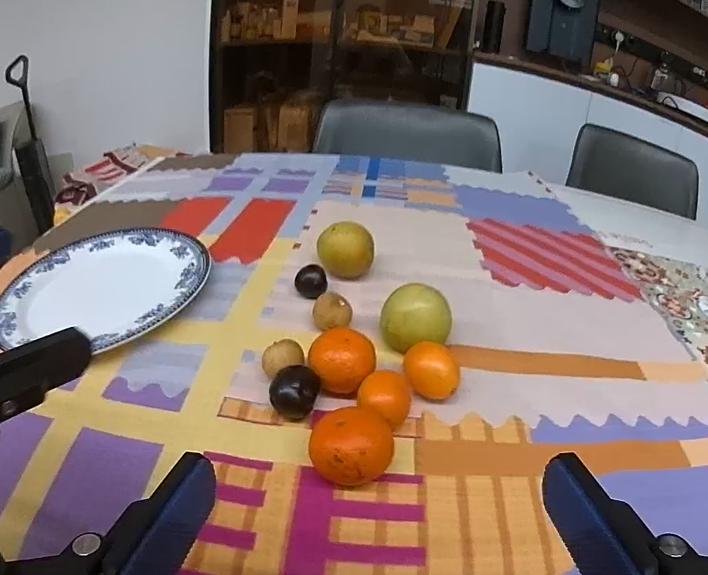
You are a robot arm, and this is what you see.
how about pixel 609,44, is it farther than 80 cm from the camera
=> yes
Tell me which of pixel 409,178 and pixel 194,216 sits nearer to the lens. Use a full sentence.
=> Depth-wise, of pixel 409,178 and pixel 194,216, the nearer is pixel 194,216.
how far is it pixel 609,44 to pixel 528,23
A rough figure will do. Use a full sentence.
=> Measured in 3D, the distance from pixel 609,44 to pixel 528,23 is 37 cm.
What's the z-distance of pixel 528,23 from the camera? A rough figure will do. Use a full sentence.
=> Pixel 528,23 lies at roughly 128 cm from the camera.
What's the camera's distance to pixel 641,44? A rough figure will do. Use a full sentence.
=> The camera is separated from pixel 641,44 by 124 cm.
Give me the range from the camera to pixel 371,381. A rough figure will do. Use a full sentence.
=> From where the picture was taken, pixel 371,381 is about 23 cm away.
Please tell me the depth of pixel 34,370 as seen from the camera. A rough figure will do. Use a full sentence.
=> The distance between the lens and pixel 34,370 is 10 cm.
